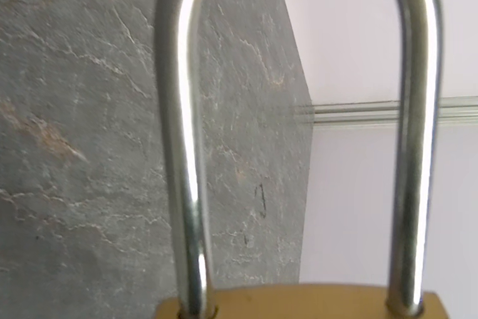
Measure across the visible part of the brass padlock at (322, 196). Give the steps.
Actual size ≈ 4.5 cm
Opposite edges: (169, 196), (428, 196)
Size in pixels = 428 − 169 = 259 px
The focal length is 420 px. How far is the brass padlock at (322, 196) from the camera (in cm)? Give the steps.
Distance = focal length × actual size ÷ size in pixels = 420 × 4.5 ÷ 259 = 7.3 cm
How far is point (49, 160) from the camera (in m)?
0.193
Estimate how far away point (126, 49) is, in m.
0.253
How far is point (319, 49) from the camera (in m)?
0.748
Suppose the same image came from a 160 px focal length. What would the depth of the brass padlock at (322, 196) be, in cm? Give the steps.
Distance = focal length × actual size ÷ size in pixels = 160 × 4.5 ÷ 259 = 2.8 cm
